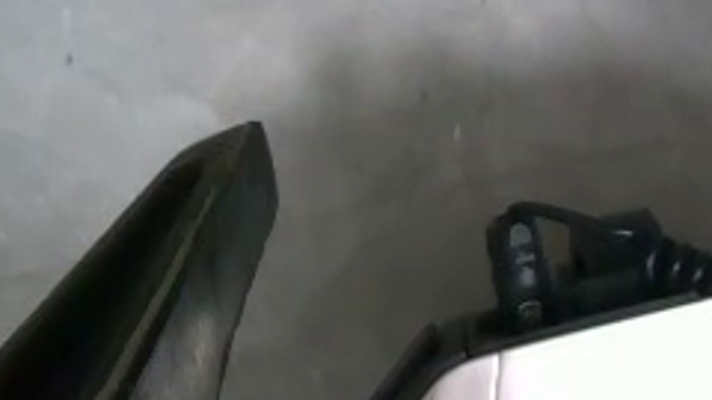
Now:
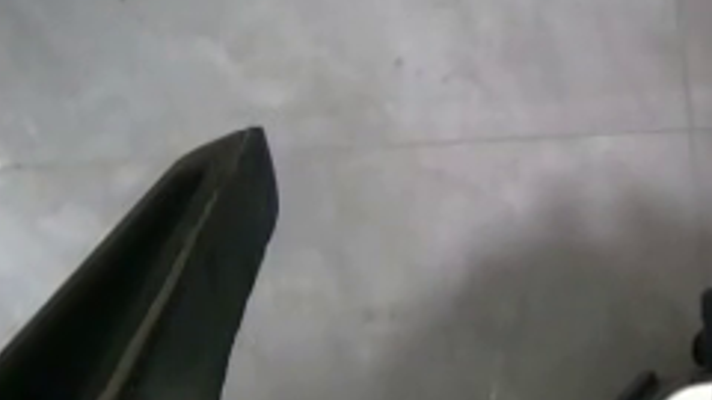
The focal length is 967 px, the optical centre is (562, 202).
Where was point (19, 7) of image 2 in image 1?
out of view
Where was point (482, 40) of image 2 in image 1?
[520, 51]
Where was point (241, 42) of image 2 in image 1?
[229, 94]
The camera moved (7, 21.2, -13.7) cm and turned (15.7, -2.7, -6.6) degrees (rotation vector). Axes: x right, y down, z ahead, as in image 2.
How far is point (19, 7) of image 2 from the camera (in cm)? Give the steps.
In image 1: out of view, so can't triangulate
Depth by eye ≈ 77.2 cm
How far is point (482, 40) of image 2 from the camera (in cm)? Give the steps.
In image 1: (520, 51)
Lens distortion: small
Without the rotation = (520, 51) rotated by (-15.7, 2.7, 6.6) degrees = (568, 316)
Disparity in y = 316 - 40 = 276 px
Pixels from centre = 316 - 202 = 114 px
Depth = (focal length * move down - pixels from centre * move ahead) / disparity = (967 * 21.2 - 114 * (-13.7)) / 276 = (20500.4 - (-1561.8)) / 276 = 22062.2 / 276 = 79.9 cm
